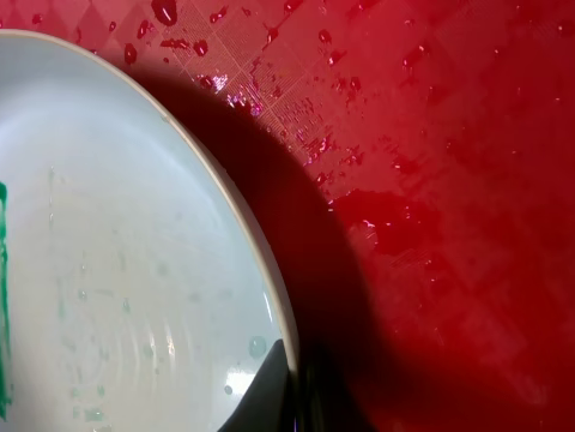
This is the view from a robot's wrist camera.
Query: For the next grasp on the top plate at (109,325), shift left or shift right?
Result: For the top plate at (109,325), it's left.
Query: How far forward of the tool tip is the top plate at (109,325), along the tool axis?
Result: 23 millimeters in the pointing direction.
